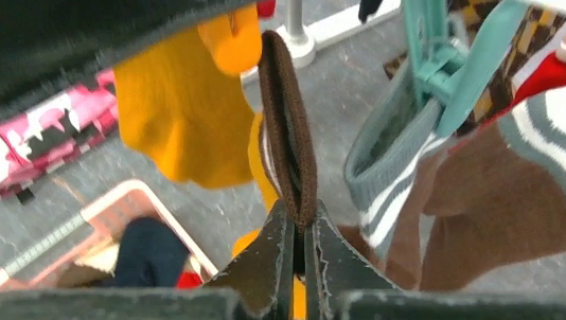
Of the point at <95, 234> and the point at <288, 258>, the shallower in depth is the point at <288, 258>.
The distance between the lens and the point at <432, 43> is 125 millimeters.
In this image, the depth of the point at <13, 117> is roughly 87 millimeters.
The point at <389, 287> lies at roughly 77 millimeters from the camera.
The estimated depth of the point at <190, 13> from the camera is 101 millimeters.
